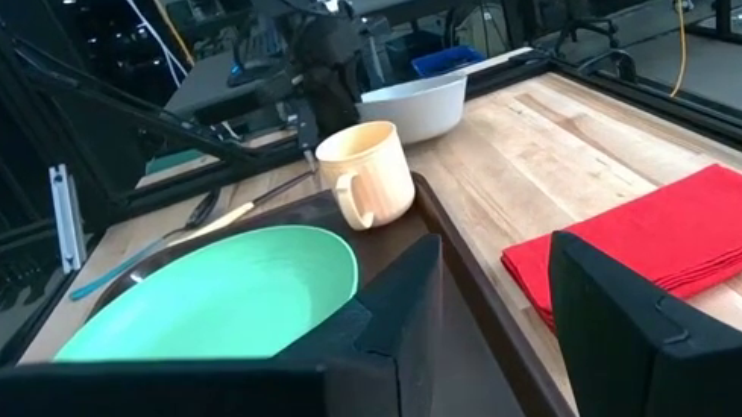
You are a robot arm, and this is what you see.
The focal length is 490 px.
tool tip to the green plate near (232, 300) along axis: 29.1 centimetres
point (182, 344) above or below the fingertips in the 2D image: below
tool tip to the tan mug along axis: 35.0 centimetres
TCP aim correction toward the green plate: left by 21.3 centimetres, then down by 22.3 centimetres
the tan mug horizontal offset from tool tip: left by 9.0 centimetres
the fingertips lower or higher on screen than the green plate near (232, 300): higher
